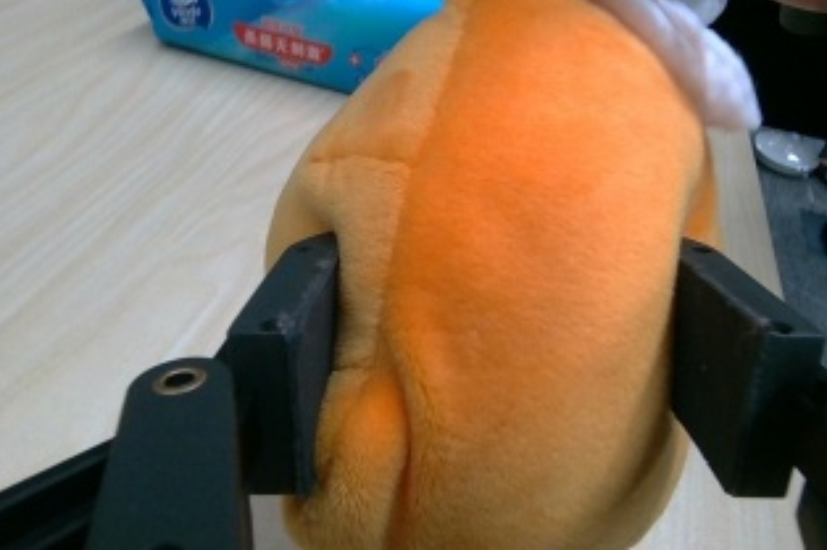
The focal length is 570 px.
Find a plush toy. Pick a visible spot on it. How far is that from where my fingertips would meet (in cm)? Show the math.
Where the fingertips would meet: pixel (493, 272), depth ≈ 11.4 cm
Plush toy: pixel (501, 175), depth ≈ 8.0 cm
Forward = object depth - fingertip depth = 8.0 - 11.4 = -3.4 cm
Right of the fingertips ≈ -0.2 cm
Down from the fingertips ≈ -1.6 cm
Straight-line distance = √(forward² + right² + down²) = √((-3.4)² + (-0.2)² + (-1.6)²) = 3.8 cm
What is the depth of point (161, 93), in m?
0.314
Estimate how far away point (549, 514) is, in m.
0.076
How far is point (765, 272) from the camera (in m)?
0.266
